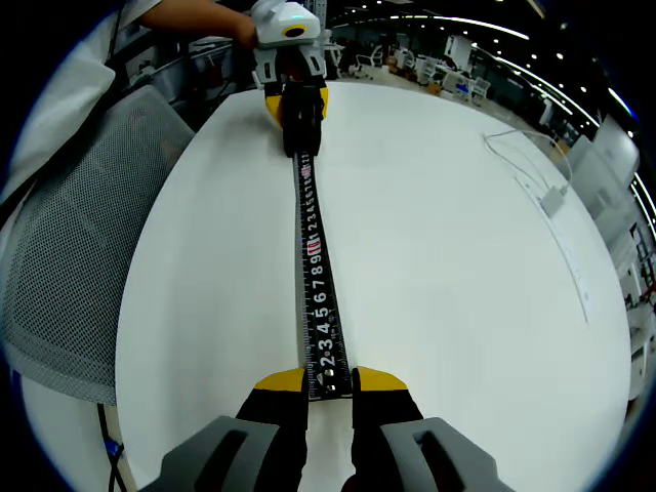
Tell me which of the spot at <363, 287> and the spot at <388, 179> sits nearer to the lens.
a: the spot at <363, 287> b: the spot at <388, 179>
a
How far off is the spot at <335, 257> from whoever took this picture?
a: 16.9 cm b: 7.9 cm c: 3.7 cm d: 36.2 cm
a
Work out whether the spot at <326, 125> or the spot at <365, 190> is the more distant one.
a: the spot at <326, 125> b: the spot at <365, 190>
a
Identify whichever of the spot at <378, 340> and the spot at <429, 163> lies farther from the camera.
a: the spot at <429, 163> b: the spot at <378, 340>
a
